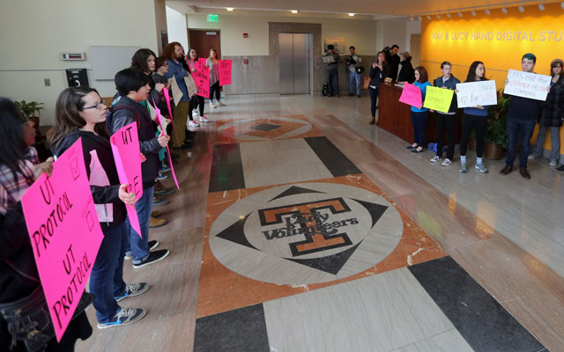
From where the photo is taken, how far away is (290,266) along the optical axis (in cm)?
295

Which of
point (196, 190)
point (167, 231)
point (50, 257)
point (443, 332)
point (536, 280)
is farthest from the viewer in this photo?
point (196, 190)

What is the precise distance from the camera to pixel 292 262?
3.00 m

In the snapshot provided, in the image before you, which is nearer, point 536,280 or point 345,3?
point 536,280

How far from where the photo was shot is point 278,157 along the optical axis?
588 cm

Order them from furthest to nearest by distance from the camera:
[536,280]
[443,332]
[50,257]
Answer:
[536,280] → [443,332] → [50,257]

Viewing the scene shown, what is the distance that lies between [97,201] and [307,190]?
293cm

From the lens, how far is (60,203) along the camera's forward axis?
4.63ft

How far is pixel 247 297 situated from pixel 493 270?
202 cm

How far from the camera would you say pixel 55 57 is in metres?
5.23

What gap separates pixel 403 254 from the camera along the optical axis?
3.07m

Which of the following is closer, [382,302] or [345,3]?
[382,302]

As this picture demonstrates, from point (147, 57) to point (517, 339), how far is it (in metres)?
4.28

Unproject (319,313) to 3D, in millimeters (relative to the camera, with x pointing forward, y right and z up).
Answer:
(2420, 262, -966)

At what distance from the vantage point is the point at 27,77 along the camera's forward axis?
5.18m

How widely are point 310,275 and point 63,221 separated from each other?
191cm

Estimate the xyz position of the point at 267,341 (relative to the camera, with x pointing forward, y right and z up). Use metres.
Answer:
(2.21, -0.09, -1.06)

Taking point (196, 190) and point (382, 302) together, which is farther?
point (196, 190)

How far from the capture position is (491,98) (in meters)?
4.56

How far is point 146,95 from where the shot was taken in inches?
109

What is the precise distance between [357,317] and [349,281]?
392 mm

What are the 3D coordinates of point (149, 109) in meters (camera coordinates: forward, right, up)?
(3.48, -1.34, 0.67)

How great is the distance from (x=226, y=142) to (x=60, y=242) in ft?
18.3
